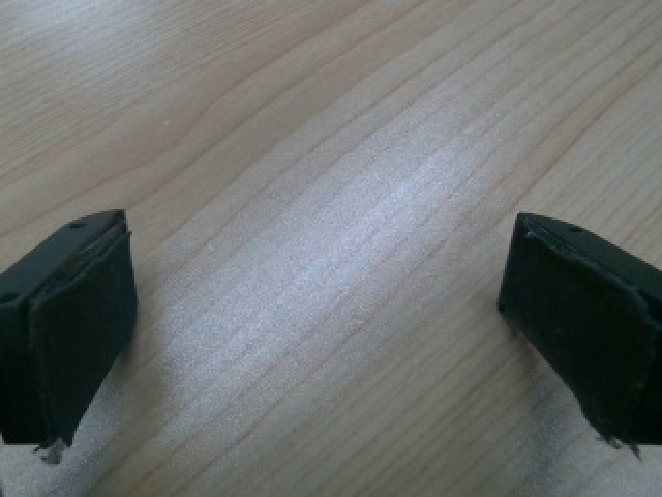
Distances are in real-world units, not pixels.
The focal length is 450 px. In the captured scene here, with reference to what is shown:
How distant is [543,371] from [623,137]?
74 millimetres

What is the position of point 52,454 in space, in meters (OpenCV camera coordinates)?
(-0.053, 0.039, 0.081)

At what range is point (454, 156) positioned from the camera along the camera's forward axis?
12.3 centimetres

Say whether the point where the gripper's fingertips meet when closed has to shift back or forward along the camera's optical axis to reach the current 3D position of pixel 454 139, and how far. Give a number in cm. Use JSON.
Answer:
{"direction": "forward", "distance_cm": 1.8}

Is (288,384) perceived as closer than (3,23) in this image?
Yes

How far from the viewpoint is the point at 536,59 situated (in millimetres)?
141

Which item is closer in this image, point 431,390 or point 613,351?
point 613,351

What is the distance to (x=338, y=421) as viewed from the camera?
9.3 cm

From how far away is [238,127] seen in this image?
120 millimetres

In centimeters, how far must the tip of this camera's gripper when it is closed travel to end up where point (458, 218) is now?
3.8

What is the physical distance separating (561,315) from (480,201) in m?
0.043

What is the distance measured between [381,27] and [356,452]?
12.1cm

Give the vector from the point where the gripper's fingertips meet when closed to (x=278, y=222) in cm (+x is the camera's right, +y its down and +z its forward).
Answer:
(-0.8, -0.2, 0.2)

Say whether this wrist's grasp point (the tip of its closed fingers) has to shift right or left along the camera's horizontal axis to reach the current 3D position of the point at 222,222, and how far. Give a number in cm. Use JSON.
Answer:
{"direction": "left", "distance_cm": 2.1}

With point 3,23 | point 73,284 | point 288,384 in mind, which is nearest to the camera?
point 73,284

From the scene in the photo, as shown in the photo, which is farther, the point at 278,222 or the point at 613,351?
the point at 278,222

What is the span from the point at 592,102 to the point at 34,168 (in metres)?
0.155

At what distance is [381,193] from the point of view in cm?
11.6

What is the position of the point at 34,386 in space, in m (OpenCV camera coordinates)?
(-0.042, 0.019, 0.060)

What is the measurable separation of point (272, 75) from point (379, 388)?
90 millimetres

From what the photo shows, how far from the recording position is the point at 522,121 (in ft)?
0.429

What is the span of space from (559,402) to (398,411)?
35mm

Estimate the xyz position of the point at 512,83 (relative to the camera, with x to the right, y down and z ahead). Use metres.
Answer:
(0.053, -0.048, 0.136)

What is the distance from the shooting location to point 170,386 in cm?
9.1

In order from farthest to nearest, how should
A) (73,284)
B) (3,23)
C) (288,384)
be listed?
(3,23) → (288,384) → (73,284)

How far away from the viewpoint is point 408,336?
10.2cm

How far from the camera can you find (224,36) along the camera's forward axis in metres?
0.133
